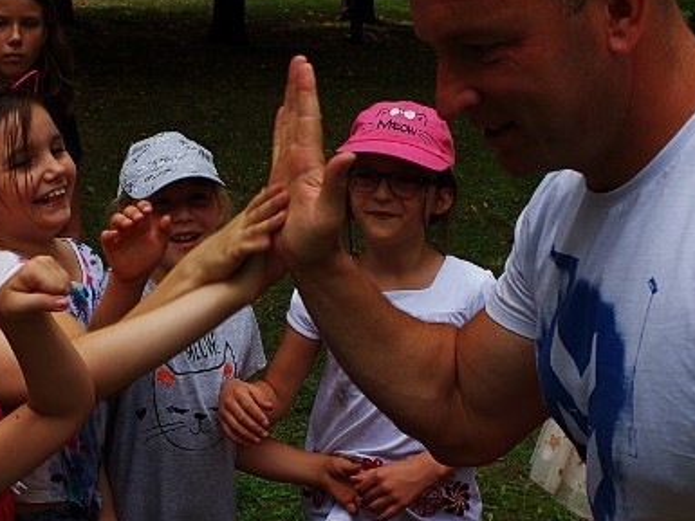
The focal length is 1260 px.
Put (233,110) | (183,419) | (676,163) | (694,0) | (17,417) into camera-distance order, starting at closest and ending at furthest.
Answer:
1. (676,163)
2. (17,417)
3. (183,419)
4. (233,110)
5. (694,0)

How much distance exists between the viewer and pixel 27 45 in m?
4.88

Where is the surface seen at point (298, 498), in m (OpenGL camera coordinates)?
(-0.22, -1.06, -5.59)

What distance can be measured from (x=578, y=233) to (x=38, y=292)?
94 cm

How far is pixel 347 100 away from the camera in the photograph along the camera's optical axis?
14.4 m

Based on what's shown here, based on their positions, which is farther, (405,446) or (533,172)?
(405,446)

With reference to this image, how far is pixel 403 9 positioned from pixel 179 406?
871 inches

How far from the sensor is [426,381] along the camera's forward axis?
8.48 ft

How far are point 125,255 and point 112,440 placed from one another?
2.04 ft

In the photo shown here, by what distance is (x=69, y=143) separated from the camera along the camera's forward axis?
4946mm

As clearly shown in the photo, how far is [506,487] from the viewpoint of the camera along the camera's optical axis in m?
5.96

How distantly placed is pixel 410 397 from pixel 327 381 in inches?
42.7

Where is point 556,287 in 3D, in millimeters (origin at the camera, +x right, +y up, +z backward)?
(365, -48, -2229)

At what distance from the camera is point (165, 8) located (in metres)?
22.0

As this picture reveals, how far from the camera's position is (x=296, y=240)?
2.61 meters

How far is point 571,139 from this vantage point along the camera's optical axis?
2.05 meters

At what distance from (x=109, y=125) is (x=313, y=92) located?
9.71m

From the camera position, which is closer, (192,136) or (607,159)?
(607,159)

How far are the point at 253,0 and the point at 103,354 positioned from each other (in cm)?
2229

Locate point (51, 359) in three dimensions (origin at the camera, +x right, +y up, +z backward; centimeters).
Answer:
(-57, -19, -238)

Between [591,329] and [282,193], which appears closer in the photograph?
[591,329]

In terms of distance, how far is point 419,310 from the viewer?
11.5 ft

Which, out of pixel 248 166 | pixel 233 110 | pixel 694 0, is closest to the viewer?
pixel 248 166
